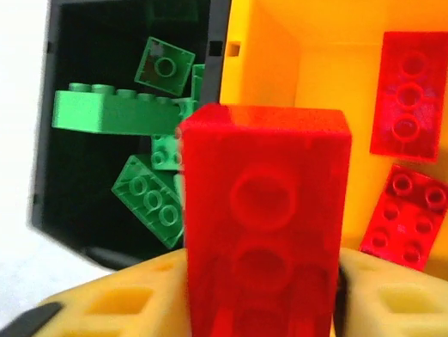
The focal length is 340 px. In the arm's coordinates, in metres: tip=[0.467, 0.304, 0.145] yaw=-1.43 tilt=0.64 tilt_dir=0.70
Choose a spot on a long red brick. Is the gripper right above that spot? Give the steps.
Long red brick: pixel (263, 223)
Where the gripper would land: (264, 266)
Offset right in the picture ≈ 0.009 m
Offset up in the picture ≈ 0.016 m
Picture right, in the arm's axes = (cos(yaw), sin(yaw)) = (cos(-1.43), sin(-1.43)) = (0.140, -0.990)
Picture up, in the arm's axes = (-sin(yaw), cos(yaw)) = (0.990, 0.140)
Move = offset right × picture right + offset up × picture up = 0.009 × (0.140, -0.990) + 0.016 × (0.990, 0.140) = (0.017, -0.007) m
Target = tip + move = (0.467, 0.304) + (0.017, -0.007) = (0.484, 0.297) m
Length of the move = √(0.017² + (-0.007)²) = 0.018 m
Lined up (within 0.02 m)? 0.018 < 0.02, so yes
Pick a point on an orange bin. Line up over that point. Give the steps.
Orange bin: pixel (271, 34)
Where the gripper would land: (264, 266)
Offset right in the picture ≈ -0.020 m, after correcting for the viewing angle (in raw pixels, the point is right of the landing spot)
Offset up in the picture ≈ 0.091 m
Picture right, in the arm's axes = (cos(yaw), sin(yaw)) = (cos(-1.43), sin(-1.43)) = (0.140, -0.990)
Picture up, in the arm's axes = (-sin(yaw), cos(yaw)) = (0.990, 0.140)
Move = offset right × picture right + offset up × picture up = -0.020 × (0.140, -0.990) + 0.091 × (0.990, 0.140) = (0.087, 0.033) m
Target = tip + move = (0.467, 0.304) + (0.087, 0.033) = (0.554, 0.337) m
Length of the move = √(0.087² + 0.033²) = 0.093 m
Lined up already (within 0.02 m)? 0.093 ≥ 0.02, so no
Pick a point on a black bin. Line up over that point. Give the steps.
Black bin: pixel (48, 103)
Where the gripper would land: (264, 266)
Offset right in the picture ≈ -0.151 m
Offset up in the picture ≈ 0.063 m
Picture right, in the arm's axes = (cos(yaw), sin(yaw)) = (cos(-1.43), sin(-1.43)) = (0.140, -0.990)
Picture up, in the arm's axes = (-sin(yaw), cos(yaw)) = (0.990, 0.140)
Move = offset right × picture right + offset up × picture up = -0.151 × (0.140, -0.990) + 0.063 × (0.990, 0.140) = (0.041, 0.158) m
Target = tip + move = (0.467, 0.304) + (0.041, 0.158) = (0.508, 0.462) m
Length of the move = √(0.041² + 0.158²) = 0.163 m
Lined up already (within 0.02 m)? 0.163 ≥ 0.02, so no
